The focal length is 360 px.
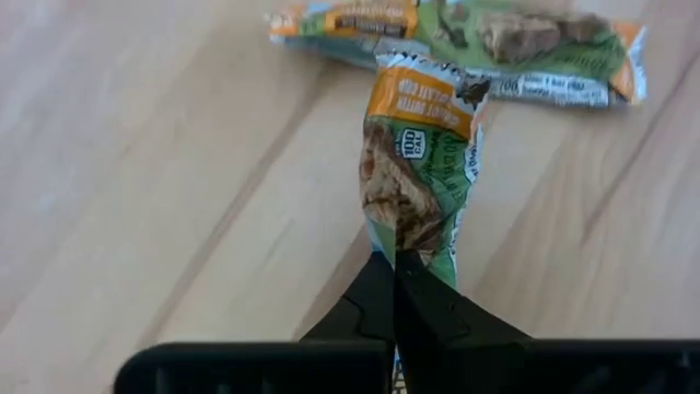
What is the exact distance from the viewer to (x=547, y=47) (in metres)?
0.124

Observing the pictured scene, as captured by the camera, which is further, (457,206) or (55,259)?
(55,259)

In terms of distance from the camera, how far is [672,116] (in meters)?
0.135

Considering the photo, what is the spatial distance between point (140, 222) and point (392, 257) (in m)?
0.104

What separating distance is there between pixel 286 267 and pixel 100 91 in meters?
0.107

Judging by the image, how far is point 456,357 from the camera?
54 mm

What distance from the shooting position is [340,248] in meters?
0.135

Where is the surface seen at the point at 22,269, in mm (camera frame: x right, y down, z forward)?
(-131, 27, 139)

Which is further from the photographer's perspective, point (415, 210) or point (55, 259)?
point (55, 259)

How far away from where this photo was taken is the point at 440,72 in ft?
0.298

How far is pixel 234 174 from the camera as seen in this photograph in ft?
0.458

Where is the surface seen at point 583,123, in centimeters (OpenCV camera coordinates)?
(8.9, -3.0, 13.5)

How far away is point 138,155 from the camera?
142 millimetres

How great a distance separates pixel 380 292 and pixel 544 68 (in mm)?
105

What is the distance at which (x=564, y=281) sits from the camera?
0.130 m

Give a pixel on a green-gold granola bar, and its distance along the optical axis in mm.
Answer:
[421, 164], 94 mm

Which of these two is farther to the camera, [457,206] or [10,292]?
[10,292]

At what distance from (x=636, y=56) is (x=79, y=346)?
23.7 centimetres
